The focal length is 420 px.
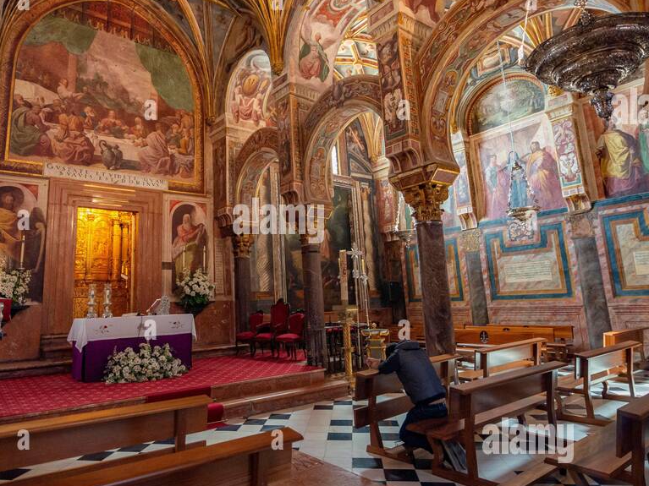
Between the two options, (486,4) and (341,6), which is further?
(341,6)

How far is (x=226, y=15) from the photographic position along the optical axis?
12905 mm

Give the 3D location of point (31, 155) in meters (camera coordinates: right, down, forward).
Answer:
(-7.46, -2.21, 9.90)

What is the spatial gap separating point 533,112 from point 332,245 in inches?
303

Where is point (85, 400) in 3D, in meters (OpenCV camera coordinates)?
(-3.77, 2.47, 6.04)

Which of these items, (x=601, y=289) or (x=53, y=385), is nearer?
(x=53, y=385)

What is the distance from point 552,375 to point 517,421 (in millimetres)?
1449

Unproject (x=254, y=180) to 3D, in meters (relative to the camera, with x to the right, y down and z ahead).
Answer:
(-2.27, -1.89, 12.84)

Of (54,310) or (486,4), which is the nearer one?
(486,4)

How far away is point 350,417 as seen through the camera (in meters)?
6.59

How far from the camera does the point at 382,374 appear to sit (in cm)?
469

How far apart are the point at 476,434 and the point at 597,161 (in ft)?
32.3

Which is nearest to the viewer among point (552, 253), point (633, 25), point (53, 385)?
point (633, 25)

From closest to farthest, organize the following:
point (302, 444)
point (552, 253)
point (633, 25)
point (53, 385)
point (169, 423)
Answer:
point (169, 423), point (633, 25), point (302, 444), point (53, 385), point (552, 253)

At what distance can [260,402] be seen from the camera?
694 centimetres

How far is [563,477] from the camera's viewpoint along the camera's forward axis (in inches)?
173

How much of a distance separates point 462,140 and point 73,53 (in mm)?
12496

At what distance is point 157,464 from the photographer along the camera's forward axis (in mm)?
1979

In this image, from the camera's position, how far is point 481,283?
14736mm

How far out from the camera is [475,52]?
8.32 metres

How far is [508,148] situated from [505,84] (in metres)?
2.01

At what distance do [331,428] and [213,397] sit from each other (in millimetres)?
2088

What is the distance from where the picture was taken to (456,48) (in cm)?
800
